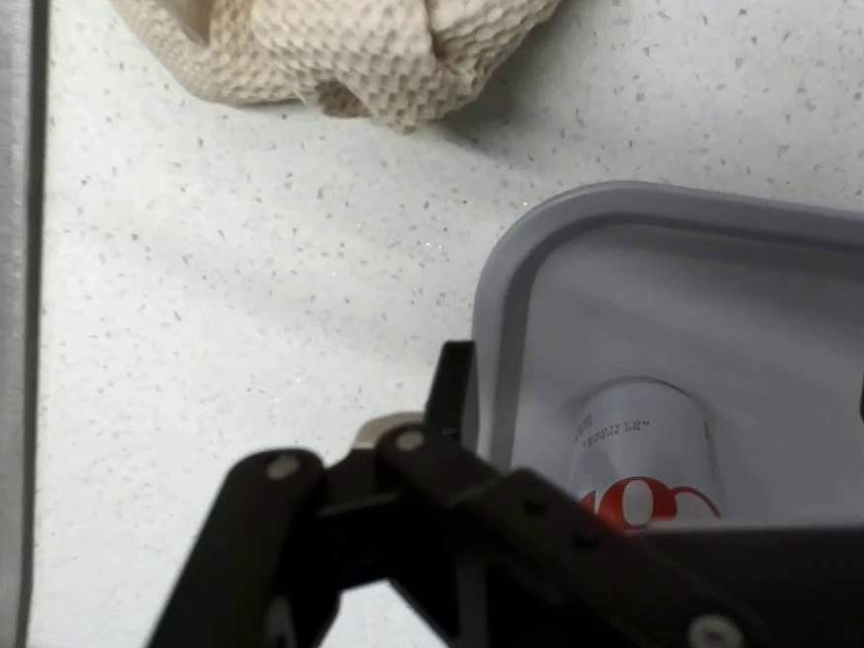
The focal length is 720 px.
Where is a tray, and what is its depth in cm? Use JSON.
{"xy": [715, 293], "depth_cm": 27.4}
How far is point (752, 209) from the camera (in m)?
0.246
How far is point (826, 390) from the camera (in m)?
0.288
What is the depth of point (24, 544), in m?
0.382
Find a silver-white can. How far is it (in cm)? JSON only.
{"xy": [641, 463], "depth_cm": 24.3}
